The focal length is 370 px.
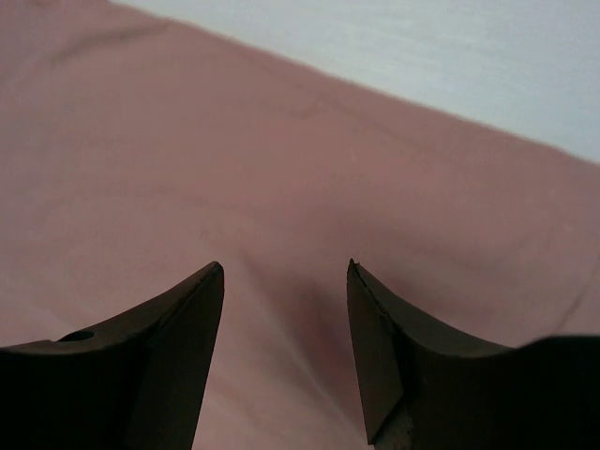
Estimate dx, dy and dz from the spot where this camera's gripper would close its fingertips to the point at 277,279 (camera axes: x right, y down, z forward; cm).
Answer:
(-0.9, 1.5, 9.0)

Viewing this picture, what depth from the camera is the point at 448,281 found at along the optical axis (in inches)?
8.51

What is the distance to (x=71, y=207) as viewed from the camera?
0.27m

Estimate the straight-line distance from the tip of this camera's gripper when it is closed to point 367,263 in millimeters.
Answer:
91

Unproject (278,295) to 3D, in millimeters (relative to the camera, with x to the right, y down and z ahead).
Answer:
(-14, 42, 239)

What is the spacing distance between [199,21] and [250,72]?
0.176ft

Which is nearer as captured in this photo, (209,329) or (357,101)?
(209,329)

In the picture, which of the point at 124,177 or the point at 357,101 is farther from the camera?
the point at 124,177

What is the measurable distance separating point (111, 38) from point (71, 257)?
163mm

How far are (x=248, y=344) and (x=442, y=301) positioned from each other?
0.416 ft

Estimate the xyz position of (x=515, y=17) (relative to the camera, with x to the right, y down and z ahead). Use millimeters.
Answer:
(121, -120, 205)

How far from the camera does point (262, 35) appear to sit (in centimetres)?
23.7

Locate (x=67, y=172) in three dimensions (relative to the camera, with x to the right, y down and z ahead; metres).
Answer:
(-0.175, -0.044, 0.273)

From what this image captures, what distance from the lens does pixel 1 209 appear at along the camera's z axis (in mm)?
287

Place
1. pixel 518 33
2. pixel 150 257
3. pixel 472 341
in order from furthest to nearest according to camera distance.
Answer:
1. pixel 150 257
2. pixel 518 33
3. pixel 472 341

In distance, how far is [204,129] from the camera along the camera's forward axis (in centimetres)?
24.7

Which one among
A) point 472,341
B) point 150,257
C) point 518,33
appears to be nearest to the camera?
point 472,341

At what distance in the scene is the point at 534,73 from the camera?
20.4 centimetres

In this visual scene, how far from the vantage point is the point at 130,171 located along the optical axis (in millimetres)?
261

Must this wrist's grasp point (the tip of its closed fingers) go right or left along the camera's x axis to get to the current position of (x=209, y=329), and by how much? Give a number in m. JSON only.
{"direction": "left", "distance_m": 0.025}

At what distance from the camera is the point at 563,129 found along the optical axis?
20.1cm

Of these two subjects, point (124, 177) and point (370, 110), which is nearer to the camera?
point (370, 110)

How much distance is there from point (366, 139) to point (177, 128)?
12.8 centimetres

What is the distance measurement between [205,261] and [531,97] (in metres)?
0.22

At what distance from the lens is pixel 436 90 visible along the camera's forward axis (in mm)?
215

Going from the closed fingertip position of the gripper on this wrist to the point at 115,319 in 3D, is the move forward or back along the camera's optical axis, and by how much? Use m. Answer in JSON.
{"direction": "back", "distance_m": 0.061}

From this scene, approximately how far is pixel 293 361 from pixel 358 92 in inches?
6.90
